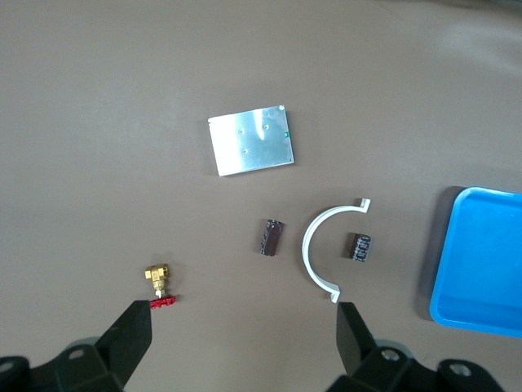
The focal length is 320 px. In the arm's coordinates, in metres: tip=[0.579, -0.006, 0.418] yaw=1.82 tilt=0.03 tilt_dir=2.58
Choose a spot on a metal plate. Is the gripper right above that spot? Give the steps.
Metal plate: at (250, 140)
Spot straight below the gripper: (253, 217)
Offset right in the image ≈ -0.002 m
Offset up in the image ≈ 0.136 m
Image right, in the arm's axes = (cos(yaw), sin(yaw)) = (cos(1.82), sin(1.82)) = (-0.247, 0.969)
Image up, in the arm's axes = (-sin(yaw), cos(yaw)) = (-0.969, -0.247)
Move = offset right × image right + offset up × image up = -0.002 × (-0.247, 0.969) + 0.136 × (-0.969, -0.247) = (-0.131, -0.036) m
Target = tip + move = (0.579, -0.006) + (-0.131, -0.036) = (0.448, -0.042) m
Distance to move = √((-0.131)² + (-0.036)²) = 0.136 m
Lined up (within 0.02 m)? 0.136 ≥ 0.02, so no
